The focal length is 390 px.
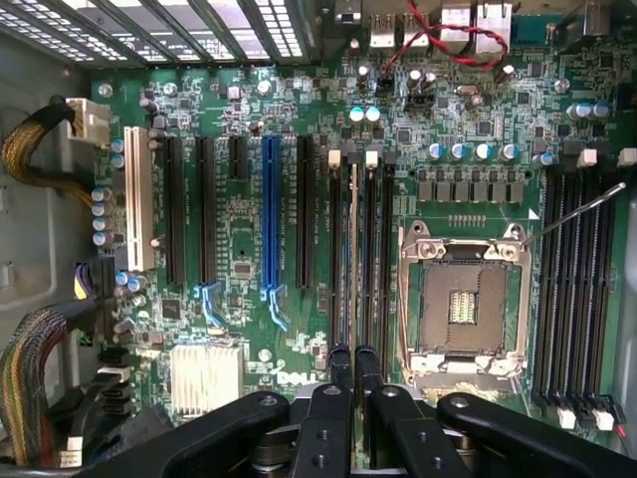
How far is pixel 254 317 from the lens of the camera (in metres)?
0.249

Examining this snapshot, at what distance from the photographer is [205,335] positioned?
0.253m

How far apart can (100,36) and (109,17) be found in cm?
2.5

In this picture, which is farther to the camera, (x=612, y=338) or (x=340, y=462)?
(x=612, y=338)

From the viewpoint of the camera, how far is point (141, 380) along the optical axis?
26.0cm

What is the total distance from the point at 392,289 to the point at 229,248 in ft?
0.342

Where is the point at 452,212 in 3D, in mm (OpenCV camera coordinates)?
(80, -18, 232)

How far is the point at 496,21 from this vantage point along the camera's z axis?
0.193 meters

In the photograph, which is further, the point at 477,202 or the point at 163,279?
the point at 163,279

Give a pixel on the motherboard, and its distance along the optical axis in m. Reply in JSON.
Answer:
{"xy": [240, 229], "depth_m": 0.244}

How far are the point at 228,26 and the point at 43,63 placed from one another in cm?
11.3

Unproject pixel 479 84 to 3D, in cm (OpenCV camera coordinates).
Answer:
(9.3, -9.2, 22.4)

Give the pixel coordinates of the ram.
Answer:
(354,249)

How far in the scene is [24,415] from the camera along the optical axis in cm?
17.8

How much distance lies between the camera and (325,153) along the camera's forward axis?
0.235 metres

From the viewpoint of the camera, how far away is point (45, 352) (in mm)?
178

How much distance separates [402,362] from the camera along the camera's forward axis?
24.1 cm

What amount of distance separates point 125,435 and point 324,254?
0.144 metres
